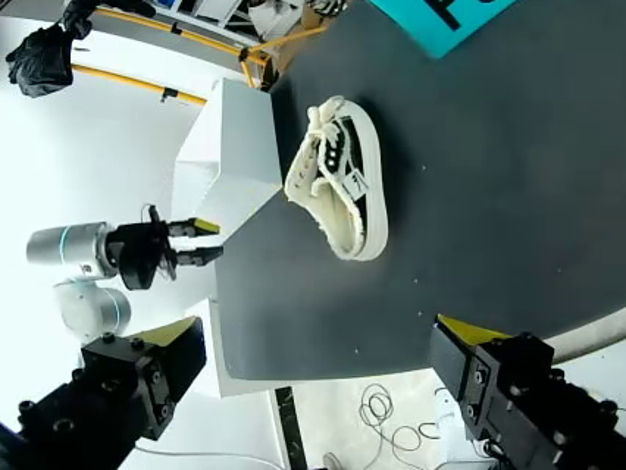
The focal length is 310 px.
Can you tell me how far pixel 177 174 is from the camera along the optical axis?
885 millimetres

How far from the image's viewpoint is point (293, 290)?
1.878 feet

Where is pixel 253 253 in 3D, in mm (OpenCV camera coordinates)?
(-137, 43, 704)

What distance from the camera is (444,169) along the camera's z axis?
35.1cm

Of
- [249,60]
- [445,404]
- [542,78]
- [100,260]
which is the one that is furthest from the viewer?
[249,60]

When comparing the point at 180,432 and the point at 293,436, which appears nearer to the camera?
the point at 180,432

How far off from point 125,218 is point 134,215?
5.8cm

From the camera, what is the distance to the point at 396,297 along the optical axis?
0.393 metres

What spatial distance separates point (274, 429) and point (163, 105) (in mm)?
2271

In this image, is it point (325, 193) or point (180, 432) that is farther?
point (180, 432)

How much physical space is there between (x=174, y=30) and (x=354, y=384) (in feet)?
7.766

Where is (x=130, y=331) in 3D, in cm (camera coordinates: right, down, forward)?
(-93.6, 50.7, 133.9)

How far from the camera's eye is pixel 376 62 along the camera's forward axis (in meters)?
0.455

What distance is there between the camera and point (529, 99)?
0.260 metres

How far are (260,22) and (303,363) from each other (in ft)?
8.357

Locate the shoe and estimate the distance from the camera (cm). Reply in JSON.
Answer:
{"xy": [340, 179], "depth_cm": 38.3}

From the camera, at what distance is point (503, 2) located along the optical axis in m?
0.257

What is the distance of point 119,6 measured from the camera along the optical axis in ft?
4.213
